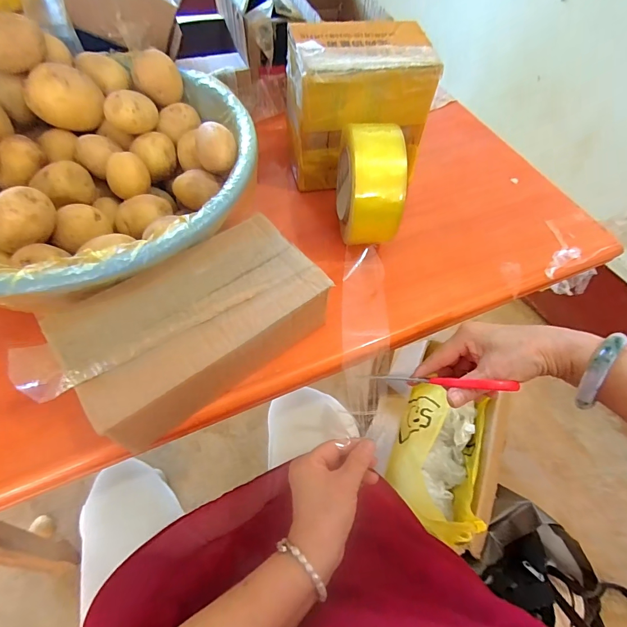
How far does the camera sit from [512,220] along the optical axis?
48.2 cm

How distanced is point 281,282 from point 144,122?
0.800 feet

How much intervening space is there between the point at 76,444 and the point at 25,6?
471 millimetres

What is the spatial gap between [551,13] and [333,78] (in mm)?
888

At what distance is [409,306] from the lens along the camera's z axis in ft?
1.279

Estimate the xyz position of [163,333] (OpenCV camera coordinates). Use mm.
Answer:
(-116, 15, 280)

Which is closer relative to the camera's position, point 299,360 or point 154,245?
point 154,245

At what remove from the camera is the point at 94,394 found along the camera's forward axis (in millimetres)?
249

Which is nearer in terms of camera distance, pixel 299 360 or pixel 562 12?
pixel 299 360

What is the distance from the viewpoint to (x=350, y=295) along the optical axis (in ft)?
1.279

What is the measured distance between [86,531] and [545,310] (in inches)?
50.55

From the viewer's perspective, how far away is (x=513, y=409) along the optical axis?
106.7cm

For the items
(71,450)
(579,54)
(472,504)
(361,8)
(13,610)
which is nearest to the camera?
(71,450)

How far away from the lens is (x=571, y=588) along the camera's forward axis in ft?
2.305

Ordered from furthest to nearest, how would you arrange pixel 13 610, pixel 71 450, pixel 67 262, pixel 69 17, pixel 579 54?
pixel 579 54
pixel 13 610
pixel 69 17
pixel 71 450
pixel 67 262

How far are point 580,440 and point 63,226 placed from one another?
1.235 metres

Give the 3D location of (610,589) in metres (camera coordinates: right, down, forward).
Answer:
(0.687, 0.639, 0.840)

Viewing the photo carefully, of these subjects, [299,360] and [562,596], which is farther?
[562,596]

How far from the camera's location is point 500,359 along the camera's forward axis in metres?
0.316

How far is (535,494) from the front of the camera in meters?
0.936

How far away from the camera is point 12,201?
280 mm

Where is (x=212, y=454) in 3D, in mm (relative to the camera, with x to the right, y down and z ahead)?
(-271, 377, 972)

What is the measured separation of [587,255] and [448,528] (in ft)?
1.349
